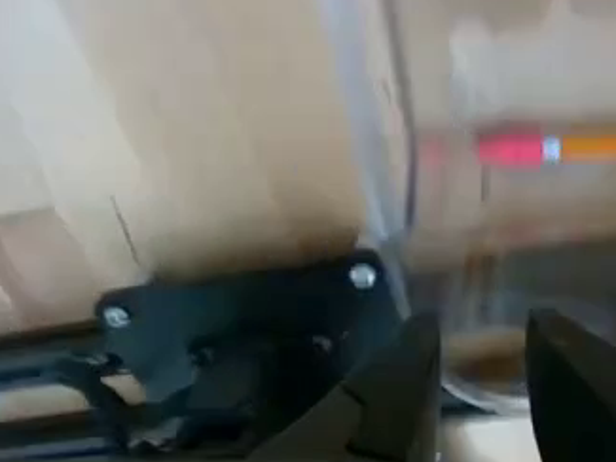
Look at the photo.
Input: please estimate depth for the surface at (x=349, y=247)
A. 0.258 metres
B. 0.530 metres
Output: A.
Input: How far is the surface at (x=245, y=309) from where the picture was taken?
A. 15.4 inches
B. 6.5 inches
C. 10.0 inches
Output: C.
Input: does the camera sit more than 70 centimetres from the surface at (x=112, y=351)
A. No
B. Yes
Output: A.
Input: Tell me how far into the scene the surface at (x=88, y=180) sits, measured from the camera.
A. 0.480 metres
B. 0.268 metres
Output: B.
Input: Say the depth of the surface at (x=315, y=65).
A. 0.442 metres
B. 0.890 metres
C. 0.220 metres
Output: C.
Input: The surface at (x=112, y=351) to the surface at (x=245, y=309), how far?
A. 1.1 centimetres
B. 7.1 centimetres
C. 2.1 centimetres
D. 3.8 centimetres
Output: B.
